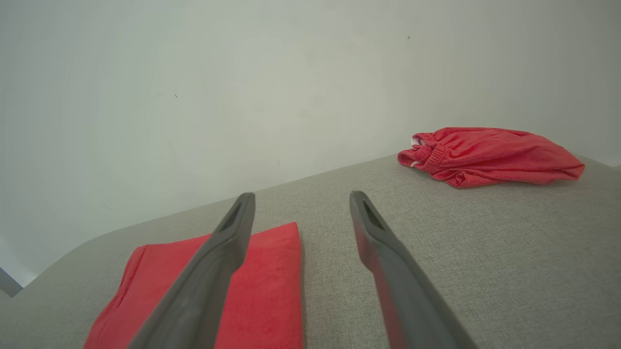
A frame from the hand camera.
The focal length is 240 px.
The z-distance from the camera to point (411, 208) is 11.9 in.
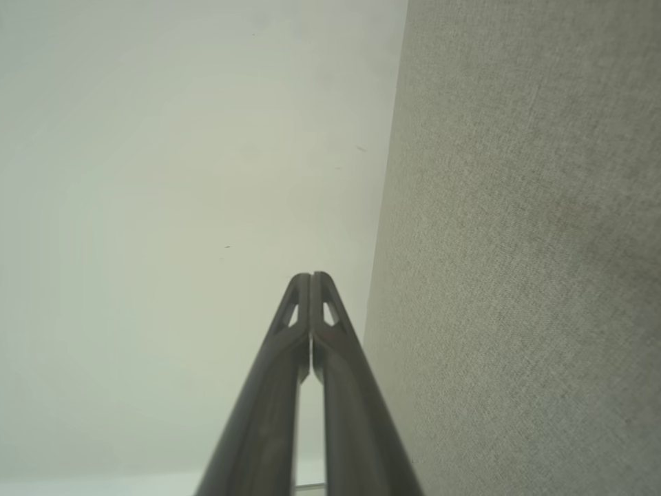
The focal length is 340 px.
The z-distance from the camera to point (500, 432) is 7.2 in.
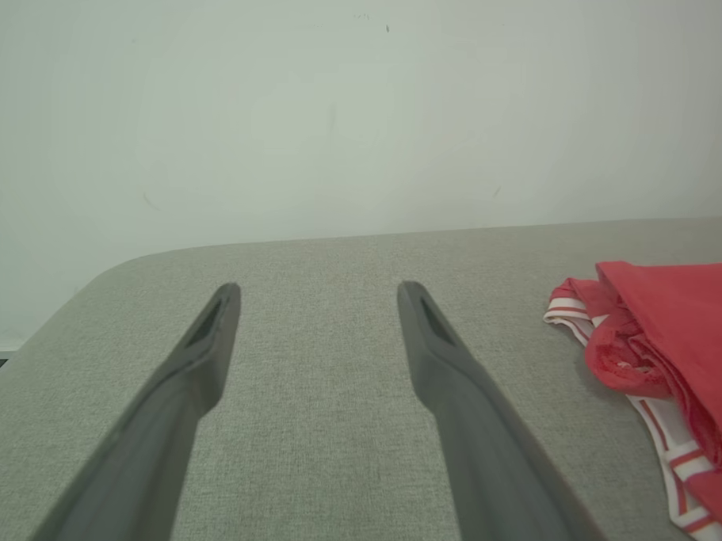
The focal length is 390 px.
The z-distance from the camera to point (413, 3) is 22.4 in.
